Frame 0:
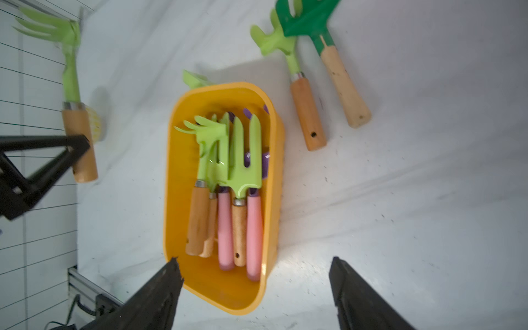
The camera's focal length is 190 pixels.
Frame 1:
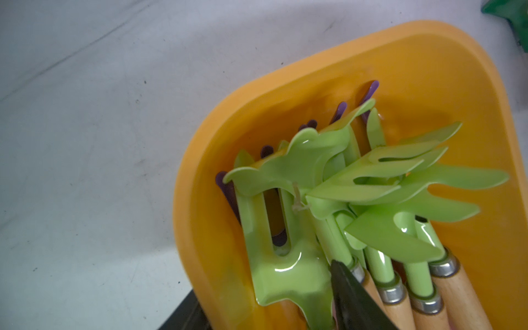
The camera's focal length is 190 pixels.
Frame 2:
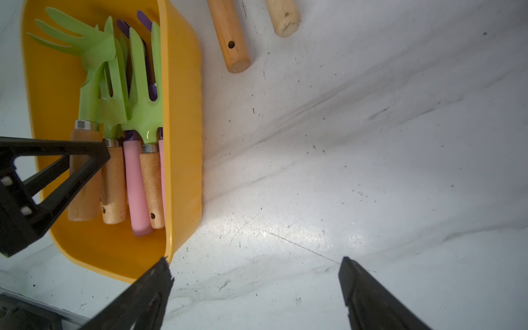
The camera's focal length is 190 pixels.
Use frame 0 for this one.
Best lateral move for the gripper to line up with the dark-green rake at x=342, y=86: right.
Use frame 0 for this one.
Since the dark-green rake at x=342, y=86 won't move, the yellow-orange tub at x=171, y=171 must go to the right in the image to meet it.
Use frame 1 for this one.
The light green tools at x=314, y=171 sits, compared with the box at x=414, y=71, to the left in the photo.
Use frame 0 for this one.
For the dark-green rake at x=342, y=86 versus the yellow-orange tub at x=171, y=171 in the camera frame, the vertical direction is up.
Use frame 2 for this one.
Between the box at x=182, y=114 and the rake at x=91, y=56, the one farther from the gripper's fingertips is the rake.
